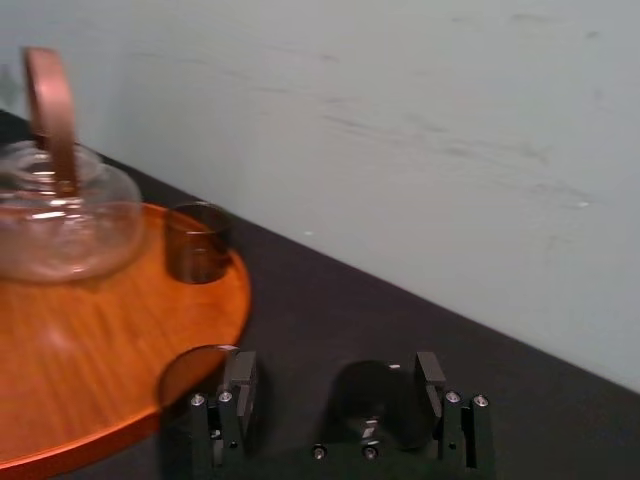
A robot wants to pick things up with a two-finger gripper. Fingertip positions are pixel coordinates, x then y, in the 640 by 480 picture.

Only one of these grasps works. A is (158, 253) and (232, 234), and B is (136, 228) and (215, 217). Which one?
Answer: A

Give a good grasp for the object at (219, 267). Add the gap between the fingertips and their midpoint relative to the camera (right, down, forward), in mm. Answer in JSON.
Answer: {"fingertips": [[158, 256], [239, 239]], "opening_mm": 86, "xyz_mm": [-118, 1, 387]}

